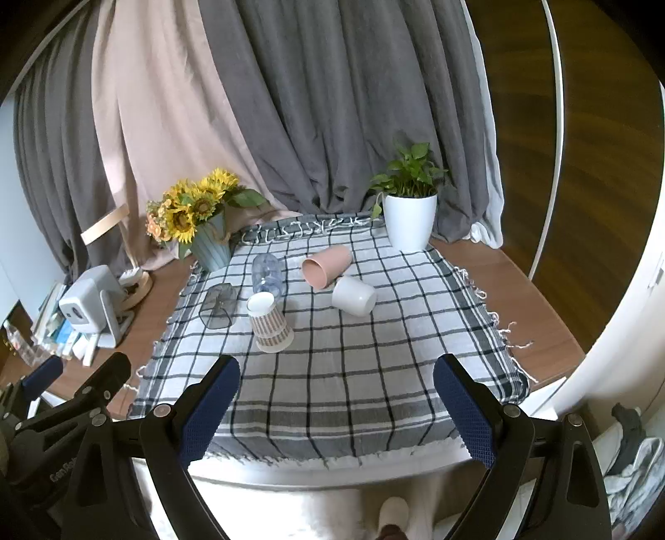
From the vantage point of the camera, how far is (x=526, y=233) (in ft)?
1.601

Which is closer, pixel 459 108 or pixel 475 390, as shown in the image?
pixel 475 390

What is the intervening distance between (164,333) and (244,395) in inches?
11.48

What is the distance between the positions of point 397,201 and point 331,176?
0.816ft

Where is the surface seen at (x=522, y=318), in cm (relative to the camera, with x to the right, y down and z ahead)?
(37.5, 6.7, 41.4)

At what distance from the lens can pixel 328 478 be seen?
468 mm

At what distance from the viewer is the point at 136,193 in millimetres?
643

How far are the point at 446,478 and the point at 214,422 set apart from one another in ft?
3.473

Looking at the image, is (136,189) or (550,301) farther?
(136,189)

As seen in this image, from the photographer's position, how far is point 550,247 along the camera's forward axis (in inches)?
16.08

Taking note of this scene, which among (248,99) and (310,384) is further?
(248,99)

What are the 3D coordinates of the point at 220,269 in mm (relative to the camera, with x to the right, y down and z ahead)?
(-329, -45, 681)

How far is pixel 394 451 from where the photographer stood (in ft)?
1.150

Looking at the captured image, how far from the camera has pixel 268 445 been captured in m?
0.324

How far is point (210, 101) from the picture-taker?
0.514 m

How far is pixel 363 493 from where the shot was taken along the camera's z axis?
73.4 centimetres

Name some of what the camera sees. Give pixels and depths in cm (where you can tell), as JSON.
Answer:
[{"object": "pink cup", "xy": [326, 264], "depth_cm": 53.1}, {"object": "white potted plant", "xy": [410, 225], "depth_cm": 58.2}, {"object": "clear plastic cup", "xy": [267, 274]}, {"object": "checked paper cup", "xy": [269, 322], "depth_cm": 40.3}, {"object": "white cup", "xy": [354, 296], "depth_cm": 45.2}, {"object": "dark clear square cup", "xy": [219, 306]}]

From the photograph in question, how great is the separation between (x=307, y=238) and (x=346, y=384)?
498mm
